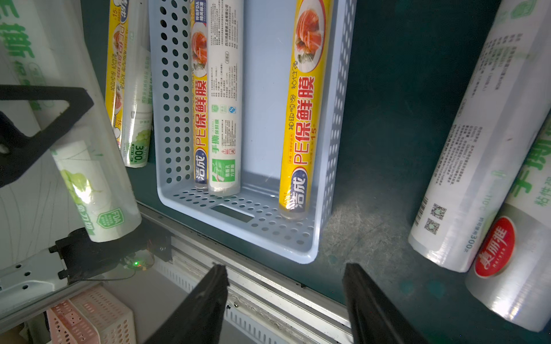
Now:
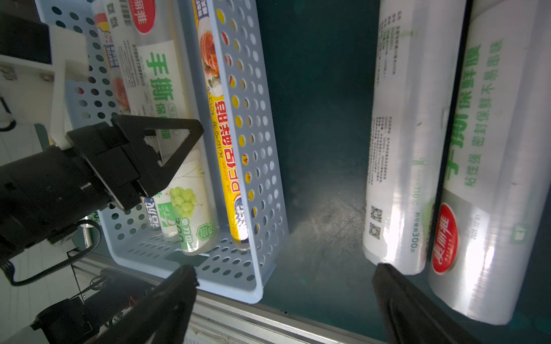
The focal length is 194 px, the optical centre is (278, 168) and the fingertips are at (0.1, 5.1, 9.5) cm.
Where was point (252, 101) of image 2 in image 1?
[339, 84]
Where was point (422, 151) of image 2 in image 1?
[504, 164]
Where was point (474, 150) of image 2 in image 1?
out of view
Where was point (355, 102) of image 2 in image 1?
[430, 109]
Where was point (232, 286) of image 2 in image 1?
[285, 245]
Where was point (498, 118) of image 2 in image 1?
out of view
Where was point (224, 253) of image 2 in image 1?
[269, 217]
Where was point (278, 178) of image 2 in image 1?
[336, 161]
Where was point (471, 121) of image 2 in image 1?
out of view
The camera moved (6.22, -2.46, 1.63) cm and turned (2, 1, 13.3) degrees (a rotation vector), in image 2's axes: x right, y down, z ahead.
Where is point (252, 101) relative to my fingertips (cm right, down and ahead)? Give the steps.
In image 1: (339, 84)
Lens distortion: small
Corrected for the turn = (339, 84) rotated by (-2, -1, -13.3) degrees = (315, 81)
Disparity in x = 315 - 252 = 63 px
Pixels from centre = 315 - 278 = 37 px
Depth = (focal length × move right - pixels from centre × move ahead) / disparity = (194 × 6.22 - 37 × 1.63) / 63 = (1206.68 - 60.31) / 63 = 1146.37 / 63 = 18.2 cm
Right of the camera ≈ -2.4 cm
Down from the camera ≈ -6.0 cm
From the fingertips = (right, down, depth) - fingertips = (-2.4, -6.0, 18.2) - (0.1, 5.1, 9.5) = (-2.5, -11.1, 8.7) cm
Between the fingers? no
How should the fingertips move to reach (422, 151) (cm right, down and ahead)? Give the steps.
In image 1: (504, 164)
Lens distortion: small
Corrected for the turn = (504, 164) rotated by (-2, -1, -13.3) degrees = (489, 120)
Disparity in x = 489 - 422 = 67 px
Pixels from centre = 489 - 278 = 211 px
Depth = (focal length × move right - pixels from centre × move ahead) / disparity = (194 × 6.22 - 211 × 1.63) / 67 = (1206.68 - 343.93) / 67 = 862.75 / 67 = 12.9 cm
Right of the camera = (x - centre x) × depth / focal length = (422 - 278) × 12.9 / 194 = 9.6 cm
Down from the camera = (y - centre y) × depth / focal length = (151 - 168) × 12.9 / 194 = -1.1 cm
From the fingertips = (right, down, depth) - fingertips = (9.6, -1.1, 12.9) - (0.1, 5.1, 9.5) = (9.5, -6.2, 3.4) cm
Between the fingers? no
